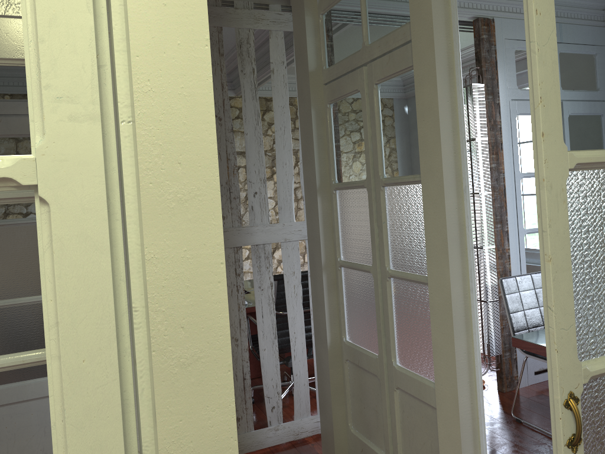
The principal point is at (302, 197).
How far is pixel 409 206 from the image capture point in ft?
7.53

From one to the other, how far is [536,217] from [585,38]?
10.7ft

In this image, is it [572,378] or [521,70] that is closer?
[572,378]

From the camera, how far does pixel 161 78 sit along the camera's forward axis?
0.65 meters

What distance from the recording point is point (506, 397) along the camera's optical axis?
3786 millimetres

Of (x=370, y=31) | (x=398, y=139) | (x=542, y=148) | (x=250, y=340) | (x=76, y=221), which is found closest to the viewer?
(x=76, y=221)

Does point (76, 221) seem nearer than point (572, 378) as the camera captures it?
Yes

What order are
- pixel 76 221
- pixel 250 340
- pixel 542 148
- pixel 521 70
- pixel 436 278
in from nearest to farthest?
pixel 76 221 → pixel 542 148 → pixel 436 278 → pixel 250 340 → pixel 521 70

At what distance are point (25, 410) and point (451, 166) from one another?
2463mm

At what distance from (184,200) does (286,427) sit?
9.81ft

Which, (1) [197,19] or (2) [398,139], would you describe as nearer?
(1) [197,19]

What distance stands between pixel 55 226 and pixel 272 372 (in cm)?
283

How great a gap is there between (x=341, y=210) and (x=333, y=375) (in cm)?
94

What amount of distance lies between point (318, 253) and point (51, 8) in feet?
8.00

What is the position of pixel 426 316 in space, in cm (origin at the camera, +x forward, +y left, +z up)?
(223, -53, -51)

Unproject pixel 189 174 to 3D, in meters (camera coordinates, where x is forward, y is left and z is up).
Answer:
(0.66, 0.14, 0.03)

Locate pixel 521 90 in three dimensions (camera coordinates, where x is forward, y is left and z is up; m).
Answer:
(4.02, -1.69, 0.83)

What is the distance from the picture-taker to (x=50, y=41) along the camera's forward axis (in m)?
0.64

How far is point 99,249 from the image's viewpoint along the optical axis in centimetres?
66

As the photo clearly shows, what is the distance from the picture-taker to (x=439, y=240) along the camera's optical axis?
6.45 feet

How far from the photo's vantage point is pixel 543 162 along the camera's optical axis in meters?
1.02

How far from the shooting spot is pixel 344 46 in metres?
2.74

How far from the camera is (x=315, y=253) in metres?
3.02
